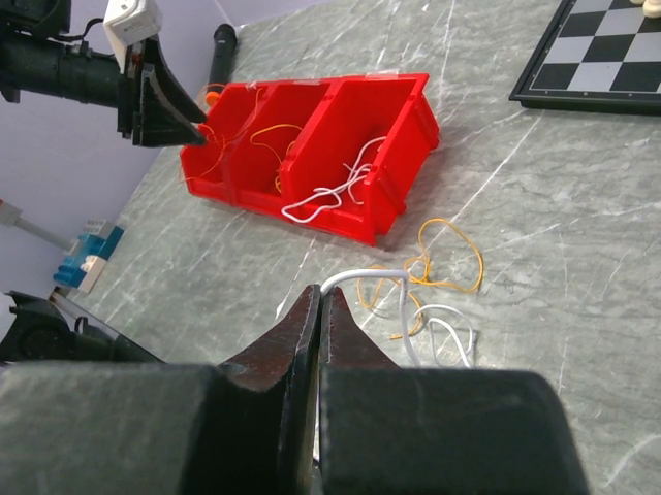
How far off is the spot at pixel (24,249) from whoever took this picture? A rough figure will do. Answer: ~28 in
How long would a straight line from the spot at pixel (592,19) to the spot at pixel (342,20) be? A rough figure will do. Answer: ~17 in
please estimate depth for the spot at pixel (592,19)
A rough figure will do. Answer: ~16 in
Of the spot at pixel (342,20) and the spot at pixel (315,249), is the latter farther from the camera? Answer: No
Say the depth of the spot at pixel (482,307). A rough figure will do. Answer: ~14 in
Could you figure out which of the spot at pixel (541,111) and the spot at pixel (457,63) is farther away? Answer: The spot at pixel (457,63)
